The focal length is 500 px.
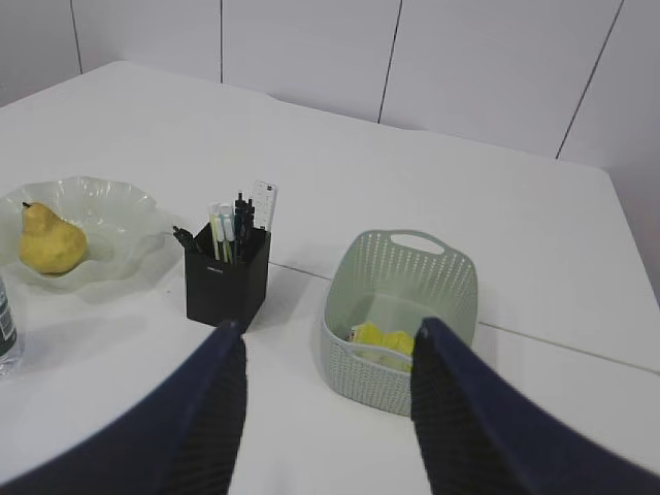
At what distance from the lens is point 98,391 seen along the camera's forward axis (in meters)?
0.508

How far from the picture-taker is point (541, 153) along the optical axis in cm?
108.8

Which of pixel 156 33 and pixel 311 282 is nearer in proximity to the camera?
pixel 311 282

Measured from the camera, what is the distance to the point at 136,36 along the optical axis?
125.9cm

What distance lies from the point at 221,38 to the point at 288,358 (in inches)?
34.66

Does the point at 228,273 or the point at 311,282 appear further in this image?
the point at 311,282

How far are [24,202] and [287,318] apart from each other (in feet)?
1.141

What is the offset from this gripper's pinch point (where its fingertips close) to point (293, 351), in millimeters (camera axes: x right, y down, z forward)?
(-43, 115, 458)

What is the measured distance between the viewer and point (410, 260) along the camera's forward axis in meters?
0.647

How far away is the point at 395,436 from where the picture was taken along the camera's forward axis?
50.1 centimetres

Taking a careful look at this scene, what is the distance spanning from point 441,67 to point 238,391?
3.444ft

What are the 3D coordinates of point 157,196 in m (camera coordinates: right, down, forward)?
(-0.280, -0.051, 0.815)

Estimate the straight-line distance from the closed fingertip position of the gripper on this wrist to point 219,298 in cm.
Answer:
46.9

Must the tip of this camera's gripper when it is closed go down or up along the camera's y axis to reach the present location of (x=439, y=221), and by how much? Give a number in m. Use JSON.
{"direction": "up", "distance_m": 0.037}

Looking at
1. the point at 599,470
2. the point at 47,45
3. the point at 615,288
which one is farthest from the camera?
the point at 47,45

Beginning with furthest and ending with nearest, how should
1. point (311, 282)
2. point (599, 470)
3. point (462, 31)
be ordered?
1. point (462, 31)
2. point (311, 282)
3. point (599, 470)

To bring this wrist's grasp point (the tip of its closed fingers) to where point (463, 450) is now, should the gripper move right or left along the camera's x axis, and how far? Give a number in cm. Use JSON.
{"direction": "right", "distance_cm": 2.3}

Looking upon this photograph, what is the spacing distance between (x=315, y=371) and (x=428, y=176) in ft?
1.735

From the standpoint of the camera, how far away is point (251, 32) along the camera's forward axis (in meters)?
1.156

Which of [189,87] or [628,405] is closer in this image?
[628,405]

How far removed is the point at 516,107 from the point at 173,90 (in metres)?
0.766

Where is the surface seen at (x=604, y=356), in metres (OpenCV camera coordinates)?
(0.335, 0.157, 0.626)

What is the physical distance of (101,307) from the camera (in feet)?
1.977

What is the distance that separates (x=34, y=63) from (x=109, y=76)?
1.210ft

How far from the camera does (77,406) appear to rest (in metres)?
0.491

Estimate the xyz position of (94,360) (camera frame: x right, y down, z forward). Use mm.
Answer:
(-250, 140, 538)

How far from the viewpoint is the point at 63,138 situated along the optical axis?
0.939 metres
